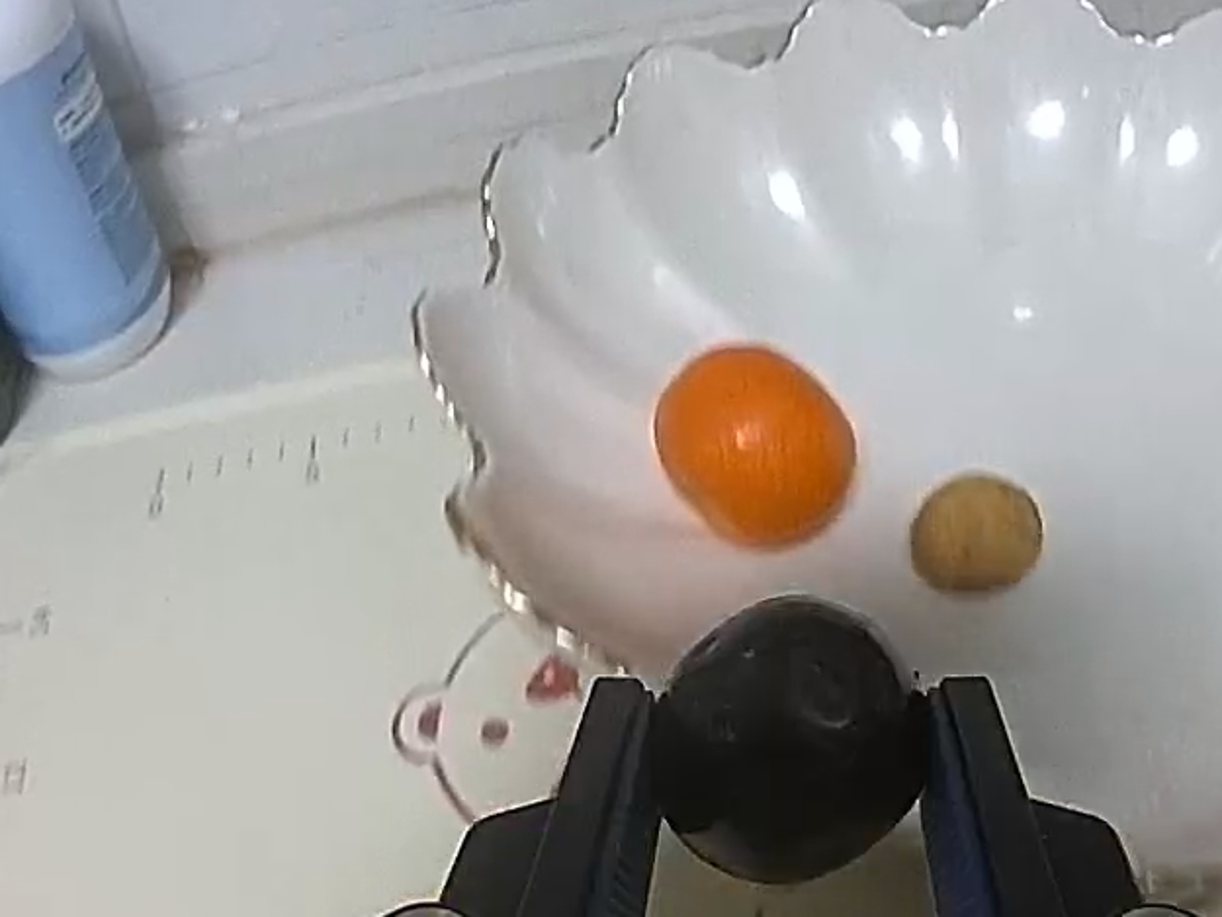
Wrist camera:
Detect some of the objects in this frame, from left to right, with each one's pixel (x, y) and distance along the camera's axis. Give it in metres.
orange fruit: [749, 438], 0.252 m
small brown round fruit: [974, 532], 0.252 m

